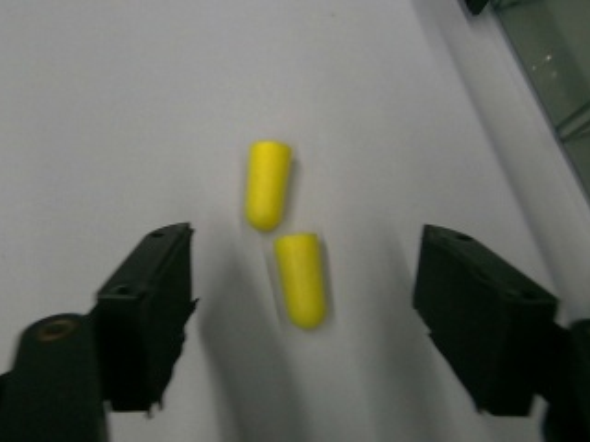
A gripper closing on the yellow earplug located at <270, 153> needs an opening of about 0.011 m.
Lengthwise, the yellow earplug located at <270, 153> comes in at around 0.025 m.
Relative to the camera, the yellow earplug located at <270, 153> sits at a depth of 0.110 m.
